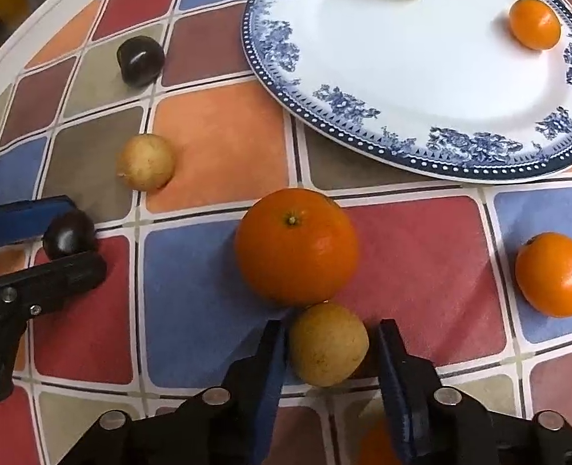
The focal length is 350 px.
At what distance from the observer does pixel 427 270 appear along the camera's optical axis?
0.420 feet

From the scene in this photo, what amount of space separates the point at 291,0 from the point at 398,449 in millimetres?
217

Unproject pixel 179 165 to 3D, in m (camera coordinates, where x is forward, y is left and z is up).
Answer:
(0.159, 0.050, 0.031)

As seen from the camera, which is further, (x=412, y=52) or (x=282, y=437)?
(x=412, y=52)

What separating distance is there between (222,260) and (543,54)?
21.3 cm

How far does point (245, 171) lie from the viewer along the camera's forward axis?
0.152 metres

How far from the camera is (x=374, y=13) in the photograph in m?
0.172

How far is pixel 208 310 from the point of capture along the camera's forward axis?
0.136 metres

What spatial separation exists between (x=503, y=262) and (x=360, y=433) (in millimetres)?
88

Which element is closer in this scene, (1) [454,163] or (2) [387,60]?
(1) [454,163]

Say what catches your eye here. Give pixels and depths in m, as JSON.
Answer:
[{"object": "large orange", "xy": [297, 245], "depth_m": 0.105}, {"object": "small tan fruit", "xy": [328, 344], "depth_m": 0.101}]

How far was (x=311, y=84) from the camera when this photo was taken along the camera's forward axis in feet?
0.492

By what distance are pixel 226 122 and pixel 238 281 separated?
0.251 feet

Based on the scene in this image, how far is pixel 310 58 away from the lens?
0.521ft

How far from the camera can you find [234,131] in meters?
0.160

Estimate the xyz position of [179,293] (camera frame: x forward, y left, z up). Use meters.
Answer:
(0.140, 0.044, -0.025)

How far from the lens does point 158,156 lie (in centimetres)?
13.9

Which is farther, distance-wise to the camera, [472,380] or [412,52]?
[412,52]
